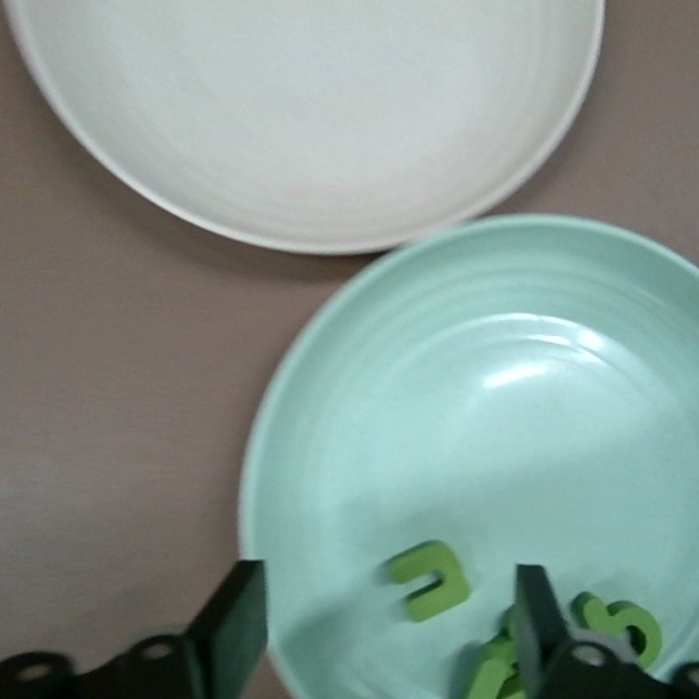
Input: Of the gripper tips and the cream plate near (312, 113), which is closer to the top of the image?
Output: the cream plate near (312, 113)
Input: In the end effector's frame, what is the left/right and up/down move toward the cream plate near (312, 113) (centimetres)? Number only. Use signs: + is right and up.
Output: -3.1, 14.9
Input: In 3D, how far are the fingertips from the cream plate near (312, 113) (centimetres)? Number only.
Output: 16.6
